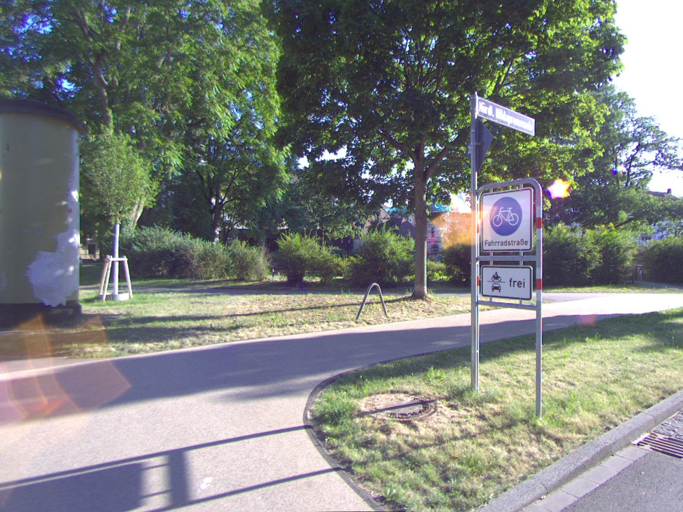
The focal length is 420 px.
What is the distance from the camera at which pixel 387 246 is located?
16.8m

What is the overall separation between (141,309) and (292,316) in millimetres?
3769

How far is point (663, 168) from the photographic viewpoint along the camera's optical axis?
167 ft

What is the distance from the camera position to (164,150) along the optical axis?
21378mm

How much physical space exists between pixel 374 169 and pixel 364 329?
5.78 m

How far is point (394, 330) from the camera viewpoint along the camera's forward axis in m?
7.46

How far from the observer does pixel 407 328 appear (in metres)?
7.54

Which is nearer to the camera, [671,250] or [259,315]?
[259,315]

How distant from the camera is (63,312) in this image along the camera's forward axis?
8865 millimetres

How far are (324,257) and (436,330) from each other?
424 inches

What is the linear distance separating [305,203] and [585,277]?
35629mm

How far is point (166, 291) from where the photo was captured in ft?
48.4

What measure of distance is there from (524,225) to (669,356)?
401 centimetres

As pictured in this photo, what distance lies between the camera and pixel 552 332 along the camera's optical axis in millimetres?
7163

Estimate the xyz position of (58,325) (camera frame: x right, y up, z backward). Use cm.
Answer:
(-505, -120, -785)

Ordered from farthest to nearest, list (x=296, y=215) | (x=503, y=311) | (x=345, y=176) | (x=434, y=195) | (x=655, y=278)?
(x=296, y=215) → (x=655, y=278) → (x=434, y=195) → (x=345, y=176) → (x=503, y=311)

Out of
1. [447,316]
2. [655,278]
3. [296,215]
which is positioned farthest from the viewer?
[296,215]

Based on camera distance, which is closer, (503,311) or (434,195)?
(503,311)

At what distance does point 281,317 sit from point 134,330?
2.70 metres

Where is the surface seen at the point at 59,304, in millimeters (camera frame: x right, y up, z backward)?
(-5650, -927, -8826)

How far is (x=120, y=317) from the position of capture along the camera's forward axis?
9.25 metres

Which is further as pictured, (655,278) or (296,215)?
(296,215)

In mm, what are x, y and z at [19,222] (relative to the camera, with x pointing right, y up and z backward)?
(-6107, 605, -8405)
